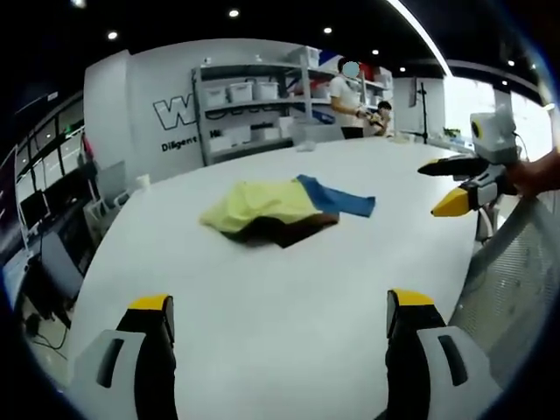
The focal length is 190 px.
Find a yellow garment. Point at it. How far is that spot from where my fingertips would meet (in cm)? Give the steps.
Where the fingertips would meet: at (279, 281), depth ≈ 12.4 cm
Yellow garment: at (284, 201), depth ≈ 44.5 cm
Ahead = object depth − fingertip depth = 44.5 − 12.4 = 32.1 cm
Right of the fingertips ≈ 0.6 cm
Down from the fingertips ≈ -7.0 cm
Distance = √(ahead² + right² + down²) = √(32.1² + 0.6² + (-7.0)²) = 32.9 cm
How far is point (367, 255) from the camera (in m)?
0.26
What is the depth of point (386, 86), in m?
3.41
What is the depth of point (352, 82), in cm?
147.0
